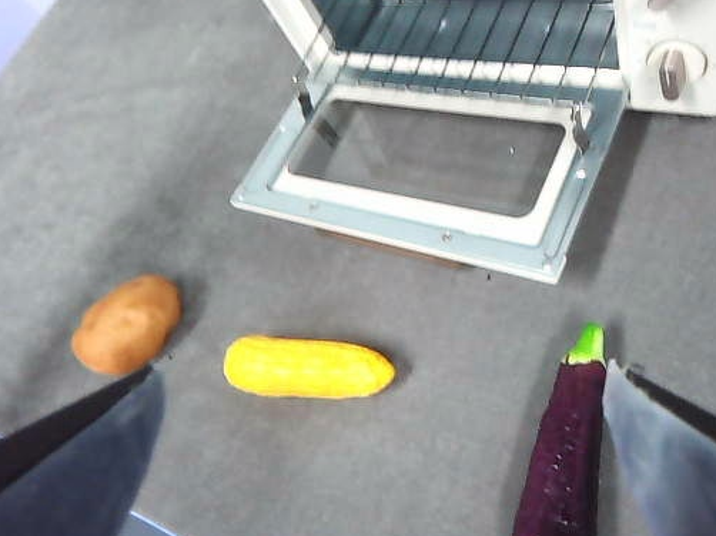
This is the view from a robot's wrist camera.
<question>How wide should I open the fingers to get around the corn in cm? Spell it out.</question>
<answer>four centimetres</answer>
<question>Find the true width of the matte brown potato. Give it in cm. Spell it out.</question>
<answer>six centimetres</answer>
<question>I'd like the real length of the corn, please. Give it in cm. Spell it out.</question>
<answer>thirteen centimetres</answer>
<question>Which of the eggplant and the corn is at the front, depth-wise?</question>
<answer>the eggplant</answer>
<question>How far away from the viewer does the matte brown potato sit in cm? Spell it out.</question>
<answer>fifty-one centimetres</answer>
